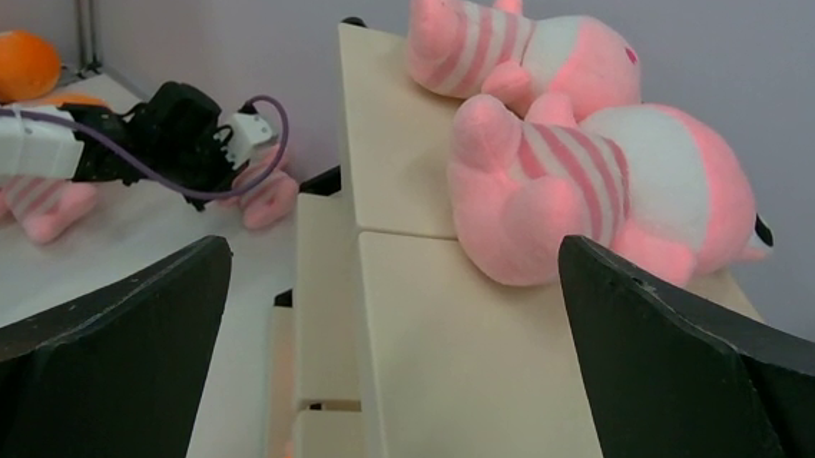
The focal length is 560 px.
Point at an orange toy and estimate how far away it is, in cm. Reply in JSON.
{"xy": [12, 66], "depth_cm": 84.5}
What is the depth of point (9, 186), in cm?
69.3
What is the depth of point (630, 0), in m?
0.53
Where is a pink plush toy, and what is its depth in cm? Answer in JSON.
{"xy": [645, 181], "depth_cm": 28.2}
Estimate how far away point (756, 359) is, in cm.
7.2
